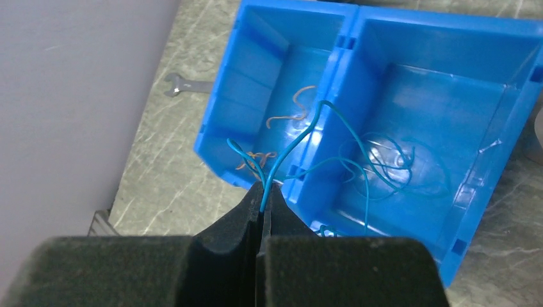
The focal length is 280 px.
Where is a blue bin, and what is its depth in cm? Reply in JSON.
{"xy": [428, 77], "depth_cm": 32.4}
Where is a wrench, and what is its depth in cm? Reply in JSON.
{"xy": [182, 84], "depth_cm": 54.1}
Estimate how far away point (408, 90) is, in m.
0.334
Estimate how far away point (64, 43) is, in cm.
48.9
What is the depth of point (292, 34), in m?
0.377
